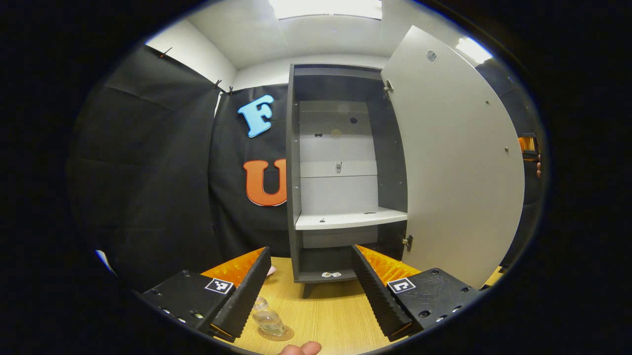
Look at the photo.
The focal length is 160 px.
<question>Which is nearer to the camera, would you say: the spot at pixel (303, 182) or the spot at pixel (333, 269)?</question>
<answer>the spot at pixel (333, 269)</answer>
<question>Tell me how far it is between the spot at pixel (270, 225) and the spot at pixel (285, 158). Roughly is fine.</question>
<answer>41 centimeters</answer>
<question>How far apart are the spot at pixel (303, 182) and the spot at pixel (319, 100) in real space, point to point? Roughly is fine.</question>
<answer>44 centimeters</answer>
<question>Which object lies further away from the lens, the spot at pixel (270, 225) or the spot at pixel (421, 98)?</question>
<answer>the spot at pixel (270, 225)</answer>
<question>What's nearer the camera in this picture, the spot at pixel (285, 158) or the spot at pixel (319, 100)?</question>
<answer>the spot at pixel (319, 100)</answer>
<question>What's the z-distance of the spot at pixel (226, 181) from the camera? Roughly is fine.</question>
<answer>80 centimeters</answer>
